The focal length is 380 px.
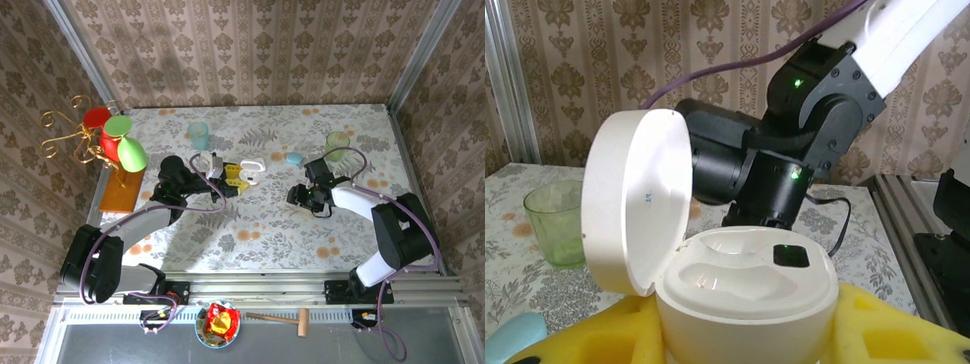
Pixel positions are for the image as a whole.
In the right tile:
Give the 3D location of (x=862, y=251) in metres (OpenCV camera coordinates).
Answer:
(0.189, 0.097, 0.531)

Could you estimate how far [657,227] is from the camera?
8.9 cm

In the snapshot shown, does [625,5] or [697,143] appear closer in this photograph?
[697,143]

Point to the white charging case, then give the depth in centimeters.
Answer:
(749,313), 6.7 centimeters

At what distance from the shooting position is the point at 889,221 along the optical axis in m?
0.603

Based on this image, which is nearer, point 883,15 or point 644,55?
point 883,15

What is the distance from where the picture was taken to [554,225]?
17.89 inches

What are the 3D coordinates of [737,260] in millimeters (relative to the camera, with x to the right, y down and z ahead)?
(2, 18, 87)

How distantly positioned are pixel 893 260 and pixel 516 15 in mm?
764

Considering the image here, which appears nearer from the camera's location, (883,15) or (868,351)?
(868,351)

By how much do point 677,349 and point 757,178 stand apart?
0.736 ft

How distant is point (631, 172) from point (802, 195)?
0.241 metres

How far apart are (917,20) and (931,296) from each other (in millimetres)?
335

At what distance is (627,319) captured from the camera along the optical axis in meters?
0.075

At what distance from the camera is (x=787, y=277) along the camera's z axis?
7.9 cm

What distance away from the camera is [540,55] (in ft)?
2.415

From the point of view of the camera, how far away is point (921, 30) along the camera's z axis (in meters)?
0.272

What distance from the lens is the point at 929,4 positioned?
0.266 meters
